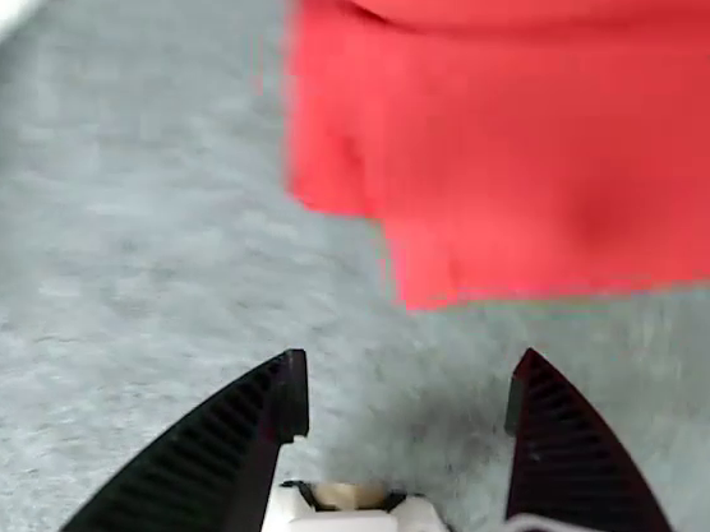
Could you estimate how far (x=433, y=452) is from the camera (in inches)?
9.03

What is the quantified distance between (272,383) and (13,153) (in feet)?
0.36

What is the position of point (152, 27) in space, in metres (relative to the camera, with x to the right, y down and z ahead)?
(-0.053, -0.062, 0.150)

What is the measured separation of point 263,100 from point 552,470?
0.12 meters

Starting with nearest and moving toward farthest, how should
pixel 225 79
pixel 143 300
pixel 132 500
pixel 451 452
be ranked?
1. pixel 132 500
2. pixel 225 79
3. pixel 143 300
4. pixel 451 452

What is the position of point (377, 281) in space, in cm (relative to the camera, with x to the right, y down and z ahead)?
(0.7, 0.5, 19.0)

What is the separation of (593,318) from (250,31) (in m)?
0.14

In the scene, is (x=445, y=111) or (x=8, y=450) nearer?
(x=445, y=111)

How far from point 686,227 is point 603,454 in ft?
0.36

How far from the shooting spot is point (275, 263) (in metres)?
0.18

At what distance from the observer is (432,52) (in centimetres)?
15.7

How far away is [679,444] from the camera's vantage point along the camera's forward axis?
238mm

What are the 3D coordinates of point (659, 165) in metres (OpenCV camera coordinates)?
(0.085, -0.028, 0.167)

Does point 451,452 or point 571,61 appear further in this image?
point 451,452

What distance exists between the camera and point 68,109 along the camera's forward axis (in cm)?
15.8

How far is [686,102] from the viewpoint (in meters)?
0.16

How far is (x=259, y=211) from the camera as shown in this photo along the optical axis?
177mm

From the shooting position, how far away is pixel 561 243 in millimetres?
178

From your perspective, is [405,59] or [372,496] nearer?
[405,59]

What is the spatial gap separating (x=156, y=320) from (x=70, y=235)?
0.127 feet

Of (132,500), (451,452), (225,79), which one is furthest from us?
(451,452)

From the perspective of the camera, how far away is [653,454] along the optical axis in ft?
0.78

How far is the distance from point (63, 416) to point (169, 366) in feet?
0.16
